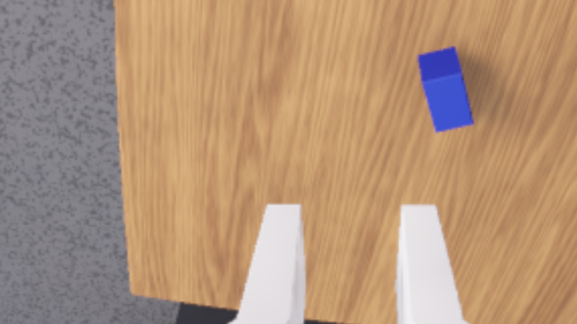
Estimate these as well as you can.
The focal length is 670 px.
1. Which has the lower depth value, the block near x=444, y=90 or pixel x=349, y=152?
The block near x=444, y=90.
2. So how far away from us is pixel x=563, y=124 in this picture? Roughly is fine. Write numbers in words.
Thirty-six centimetres.
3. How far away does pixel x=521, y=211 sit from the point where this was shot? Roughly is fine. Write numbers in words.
Forty centimetres.
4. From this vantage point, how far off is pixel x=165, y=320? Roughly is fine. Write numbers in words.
One hundred ninety-three centimetres.
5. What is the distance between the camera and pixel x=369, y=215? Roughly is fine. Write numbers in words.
Forty-one centimetres.
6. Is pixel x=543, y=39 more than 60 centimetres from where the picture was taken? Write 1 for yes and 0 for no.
0
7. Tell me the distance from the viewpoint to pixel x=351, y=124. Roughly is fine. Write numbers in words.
Thirty-seven centimetres.
